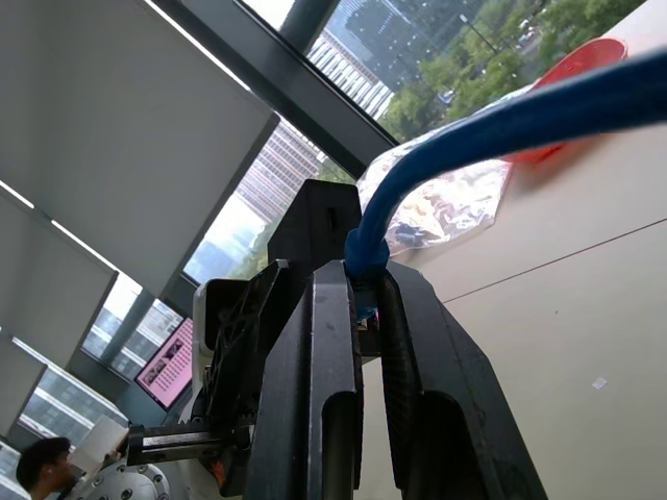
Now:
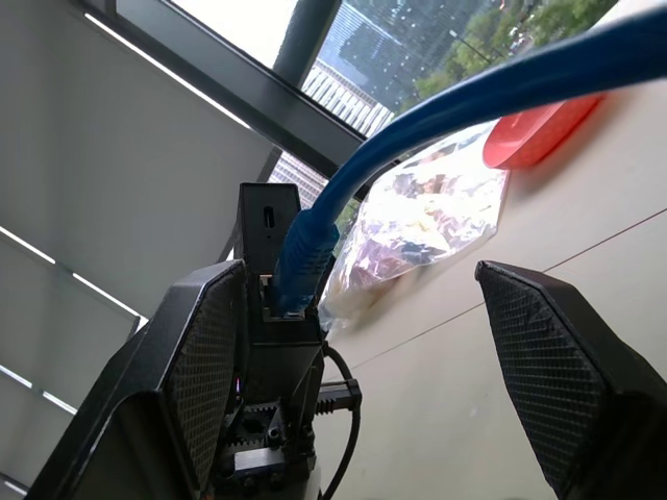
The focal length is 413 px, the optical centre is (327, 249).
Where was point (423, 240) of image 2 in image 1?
[418, 223]
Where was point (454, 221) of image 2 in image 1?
[452, 208]
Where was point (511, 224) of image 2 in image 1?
[508, 217]
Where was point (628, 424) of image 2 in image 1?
on the gripper
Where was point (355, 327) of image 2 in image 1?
hidden
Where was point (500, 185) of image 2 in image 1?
[502, 178]
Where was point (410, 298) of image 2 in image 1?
hidden
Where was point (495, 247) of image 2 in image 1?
[490, 238]
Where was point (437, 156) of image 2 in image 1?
hidden
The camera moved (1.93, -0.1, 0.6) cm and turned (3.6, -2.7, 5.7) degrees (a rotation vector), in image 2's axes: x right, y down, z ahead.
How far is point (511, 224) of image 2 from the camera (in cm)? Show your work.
In image 1: (508, 217)
Lens distortion: small
Without the rotation = (508, 217) rotated by (-3.6, 2.7, -5.7) degrees = (528, 223)
Disparity in x = 528 − 511 = 17 px
Pixels from centre = 528 − 327 = 201 px
Depth = (focal length × move right − pixels from centre × move ahead) ÷ disparity = (413 × 1.93 − 201 × 0.6) ÷ 17 = (797.09 − 120.6) ÷ 17 = 676.49 ÷ 17 = 39.8 cm
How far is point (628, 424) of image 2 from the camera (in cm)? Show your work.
In image 1: it moves with the camera, so can't triangulate
Estimated depth ≈ 5.7 cm
